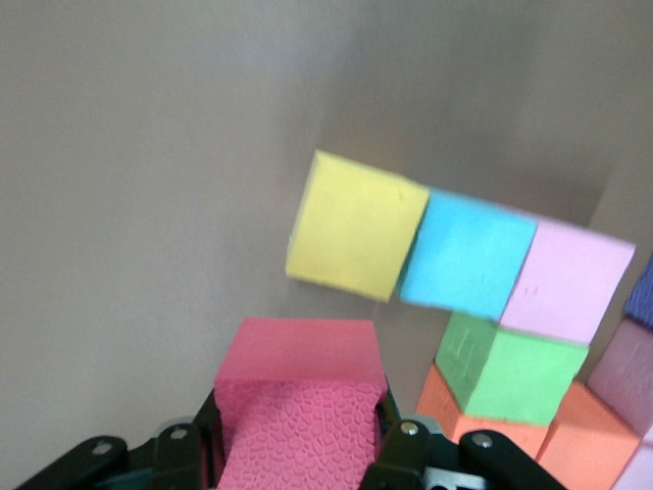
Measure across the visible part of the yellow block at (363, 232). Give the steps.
Actual size ~ 6.0 cm
Edge pixels: (299, 211), (410, 247)
Size in the image = sqrt((410 - 299)**2 + (247 - 211)**2) = 117 px
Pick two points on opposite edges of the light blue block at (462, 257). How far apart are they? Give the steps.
Actual size ~ 6.1 cm
Edge pixels: (414, 241), (518, 276)
Size in the image = sqrt((518 - 414)**2 + (276 - 241)**2) = 110 px
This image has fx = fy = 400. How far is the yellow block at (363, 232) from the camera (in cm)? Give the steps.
Distance from the camera = focal length * actual size / size in the image = 400 * 6.0 / 117 = 20.5 cm
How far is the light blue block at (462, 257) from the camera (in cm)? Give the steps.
Distance from the camera = focal length * actual size / size in the image = 400 * 6.1 / 110 = 22.2 cm
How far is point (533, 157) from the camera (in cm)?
25.8
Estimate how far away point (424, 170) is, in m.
0.258
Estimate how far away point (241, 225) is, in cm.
26.2
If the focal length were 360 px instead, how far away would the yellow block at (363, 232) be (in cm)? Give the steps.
Distance from the camera = focal length * actual size / size in the image = 360 * 6.0 / 117 = 18.5 cm
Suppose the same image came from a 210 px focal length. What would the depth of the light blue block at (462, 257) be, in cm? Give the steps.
Distance from the camera = focal length * actual size / size in the image = 210 * 6.1 / 110 = 11.6 cm
